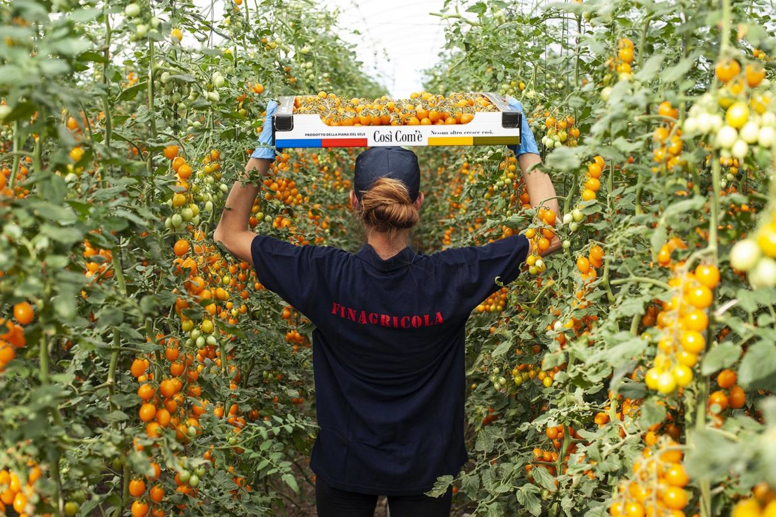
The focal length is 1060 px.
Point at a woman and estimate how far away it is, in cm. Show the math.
Pixel: (385, 332)
Edges: (376, 149), (391, 516)
Apparent span = sqrt((391 - 376)^2 + (516 - 149)^2) = 367 px
Physical span: about 94.8 cm
Depth = focal length * physical span / apparent span = 1060 * 94.8 / 367 = 273.8 cm
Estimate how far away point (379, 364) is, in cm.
273.7
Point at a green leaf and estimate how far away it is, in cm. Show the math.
Pixel: (619, 350)
Edges: (585, 362), (645, 341)
Apparent span = sqrt((645 - 585)^2 + (362 - 341)^2) = 64 px
Physical span: about 11.7 cm
Depth = focal length * physical span / apparent span = 1060 * 11.7 / 64 = 193.8 cm
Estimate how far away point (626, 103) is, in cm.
198.0
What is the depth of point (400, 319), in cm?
267.2
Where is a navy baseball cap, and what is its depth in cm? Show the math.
Pixel: (387, 169)
Edges: (355, 168), (420, 169)
Apparent span = sqrt((420 - 355)^2 + (169 - 168)^2) = 65 px
Physical span: about 16.8 cm
Depth = focal length * physical span / apparent span = 1060 * 16.8 / 65 = 274.0 cm
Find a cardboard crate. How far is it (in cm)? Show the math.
Pixel: (396, 135)
Edges: (272, 132), (519, 128)
Apparent span = sqrt((519 - 272)^2 + (132 - 128)^2) = 247 px
Physical span: about 61.9 cm
Depth = focal length * physical span / apparent span = 1060 * 61.9 / 247 = 265.6 cm
